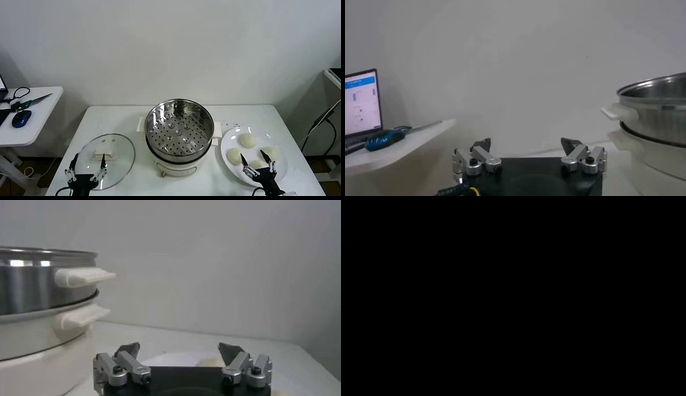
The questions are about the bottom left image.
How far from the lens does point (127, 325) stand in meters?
0.646

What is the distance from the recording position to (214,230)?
21.91 inches

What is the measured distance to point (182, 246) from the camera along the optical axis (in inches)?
22.91

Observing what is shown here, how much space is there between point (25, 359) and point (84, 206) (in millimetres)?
507

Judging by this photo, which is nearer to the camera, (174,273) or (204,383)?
(204,383)

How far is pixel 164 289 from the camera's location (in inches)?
24.17

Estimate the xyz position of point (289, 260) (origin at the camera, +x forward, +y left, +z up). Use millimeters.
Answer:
(537, -307, 96)

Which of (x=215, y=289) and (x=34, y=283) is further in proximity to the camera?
(x=215, y=289)

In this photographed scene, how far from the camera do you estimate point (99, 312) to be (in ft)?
1.073

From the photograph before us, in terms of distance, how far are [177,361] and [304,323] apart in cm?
37.1

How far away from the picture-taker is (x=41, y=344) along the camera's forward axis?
0.883 feet

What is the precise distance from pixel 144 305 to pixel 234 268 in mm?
282

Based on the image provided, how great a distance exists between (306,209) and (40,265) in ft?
1.904

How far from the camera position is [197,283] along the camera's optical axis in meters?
0.593

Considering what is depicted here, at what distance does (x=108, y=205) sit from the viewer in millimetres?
604

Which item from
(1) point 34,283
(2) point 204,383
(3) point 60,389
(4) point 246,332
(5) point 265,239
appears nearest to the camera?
(2) point 204,383

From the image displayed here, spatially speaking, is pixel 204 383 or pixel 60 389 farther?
pixel 60 389

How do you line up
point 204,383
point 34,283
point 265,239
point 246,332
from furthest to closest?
point 246,332 > point 265,239 > point 34,283 > point 204,383

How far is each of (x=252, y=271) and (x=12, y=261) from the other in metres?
0.517

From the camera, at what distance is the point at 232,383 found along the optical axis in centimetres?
14.3

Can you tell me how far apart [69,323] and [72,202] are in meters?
0.503

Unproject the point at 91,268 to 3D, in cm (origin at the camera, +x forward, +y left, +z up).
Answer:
(31.0, 11.8, 4.3)

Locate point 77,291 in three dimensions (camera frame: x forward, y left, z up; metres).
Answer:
(0.299, 0.135, 0.009)
